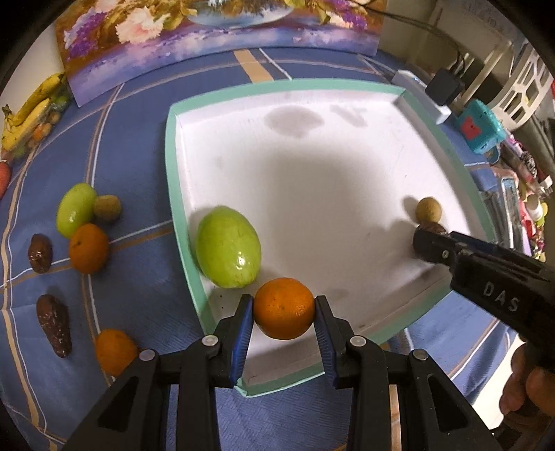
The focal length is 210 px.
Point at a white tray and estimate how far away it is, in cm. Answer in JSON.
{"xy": [328, 166], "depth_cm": 17.0}
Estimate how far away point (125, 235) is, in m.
0.137
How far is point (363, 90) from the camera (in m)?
0.191
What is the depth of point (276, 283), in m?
0.112
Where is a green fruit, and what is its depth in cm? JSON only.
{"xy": [228, 245], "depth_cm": 10.9}
